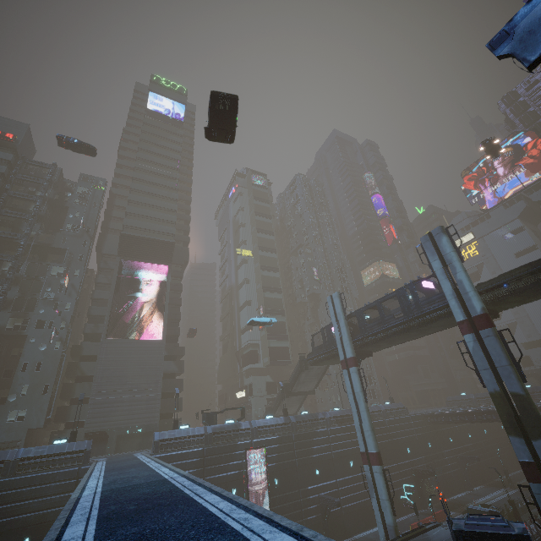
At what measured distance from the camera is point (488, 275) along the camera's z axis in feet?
254

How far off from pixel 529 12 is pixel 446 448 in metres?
59.8

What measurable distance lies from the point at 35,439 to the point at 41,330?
1553cm

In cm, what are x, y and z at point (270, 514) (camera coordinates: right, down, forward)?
(1, 596, 661)

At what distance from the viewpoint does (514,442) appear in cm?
1723

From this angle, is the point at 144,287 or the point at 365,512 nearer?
the point at 365,512

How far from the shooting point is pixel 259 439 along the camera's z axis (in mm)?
34375

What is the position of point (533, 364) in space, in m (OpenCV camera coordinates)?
(64.73, 23.17, 66.50)

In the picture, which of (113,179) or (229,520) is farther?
(113,179)

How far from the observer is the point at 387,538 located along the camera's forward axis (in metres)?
23.9

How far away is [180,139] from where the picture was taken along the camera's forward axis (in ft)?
215

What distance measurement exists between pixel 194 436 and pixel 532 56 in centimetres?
3970

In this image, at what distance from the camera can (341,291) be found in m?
75.4

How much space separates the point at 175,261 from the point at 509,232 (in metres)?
87.9

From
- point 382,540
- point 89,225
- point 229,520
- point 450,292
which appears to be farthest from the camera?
point 89,225

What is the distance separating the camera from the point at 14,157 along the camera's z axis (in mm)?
48500

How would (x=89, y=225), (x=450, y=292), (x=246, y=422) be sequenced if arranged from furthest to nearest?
(x=89, y=225)
(x=246, y=422)
(x=450, y=292)

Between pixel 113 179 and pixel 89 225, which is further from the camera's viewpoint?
pixel 113 179

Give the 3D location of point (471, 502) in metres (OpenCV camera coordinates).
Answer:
(29.97, 34.63, 40.38)

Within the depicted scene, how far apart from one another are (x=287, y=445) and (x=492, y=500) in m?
32.8

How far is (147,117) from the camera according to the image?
64.2m

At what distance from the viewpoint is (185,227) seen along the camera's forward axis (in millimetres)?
61438

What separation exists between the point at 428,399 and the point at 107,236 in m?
86.7
